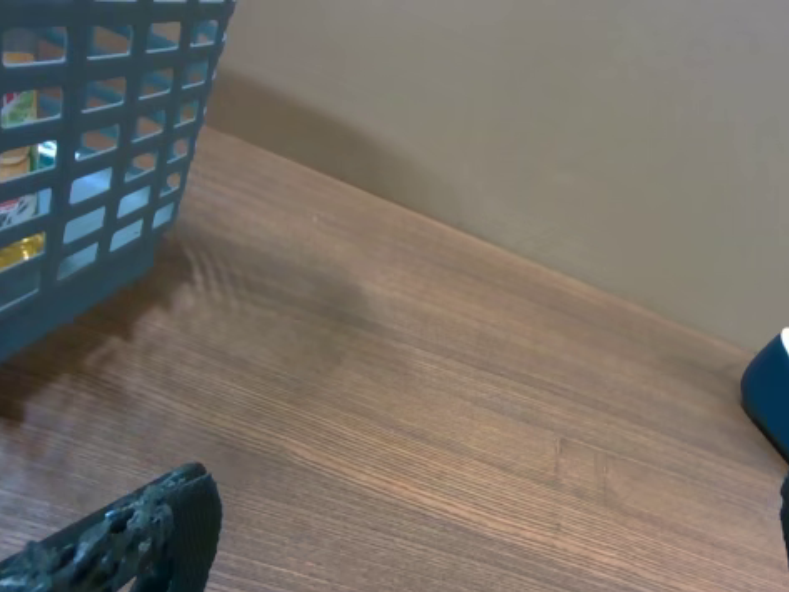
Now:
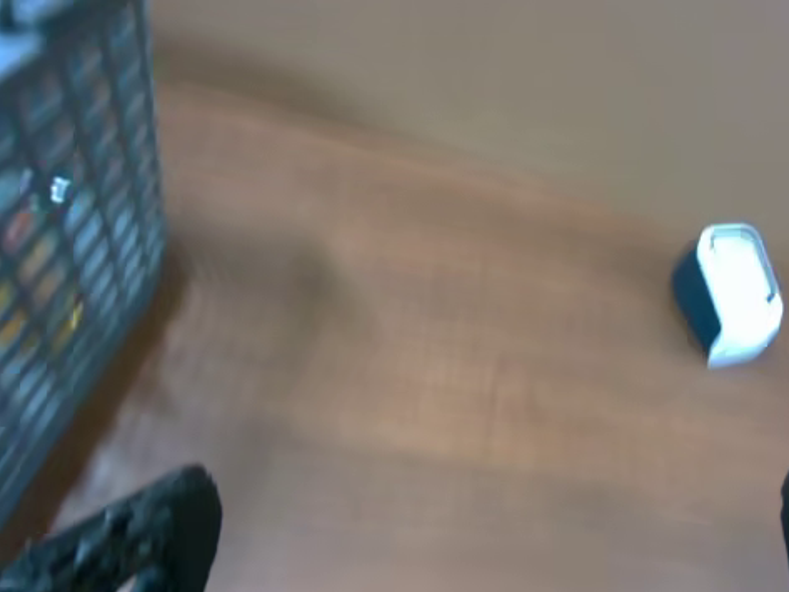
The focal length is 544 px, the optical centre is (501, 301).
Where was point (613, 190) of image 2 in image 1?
[660, 302]
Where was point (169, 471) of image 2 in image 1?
[81, 491]
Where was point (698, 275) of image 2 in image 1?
[781, 375]
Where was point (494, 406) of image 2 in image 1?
[560, 488]
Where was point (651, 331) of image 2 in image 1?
[730, 439]
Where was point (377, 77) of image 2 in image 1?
[432, 150]
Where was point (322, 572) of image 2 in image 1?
out of view
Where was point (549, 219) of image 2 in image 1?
[598, 314]
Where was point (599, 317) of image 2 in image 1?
[669, 414]
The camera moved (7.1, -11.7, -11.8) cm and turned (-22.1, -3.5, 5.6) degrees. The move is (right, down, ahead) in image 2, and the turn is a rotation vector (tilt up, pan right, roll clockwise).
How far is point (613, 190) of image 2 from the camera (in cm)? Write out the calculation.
Match in image 1: (660, 302)
Lens distortion: small
With the camera's turn undone = (660, 302) rotated by (22.1, 3.5, -5.6) degrees = (701, 59)
Parallax in y = 59 - 190 = -131 px
Pixels from centre = 59 - 301 = -242 px
Depth = (focal length × move down - pixels from centre × move ahead) / parallax = (544 × (-11.7) - (-242) × (-11.8)) / (-131) = (-6364.8 - 2855.6) / (-131) = -9220.4 / (-131) = 70.4 cm
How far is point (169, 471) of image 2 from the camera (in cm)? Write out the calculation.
Match in image 1: (81, 491)
Lens distortion: small
With the camera's turn undone = (81, 491) rotated by (22.1, 3.5, -5.6) degrees = (165, 305)
Parallax in y = 305 - 471 = -166 px
Pixels from centre = 305 - 301 = 4 px
Depth = (focal length × move down - pixels from centre × move ahead) / parallax = (544 × (-11.7) - 4 × (-11.8)) / (-166) = (-6364.8 - (-47.2)) / (-166) = -6317.6 / (-166) = 38.1 cm
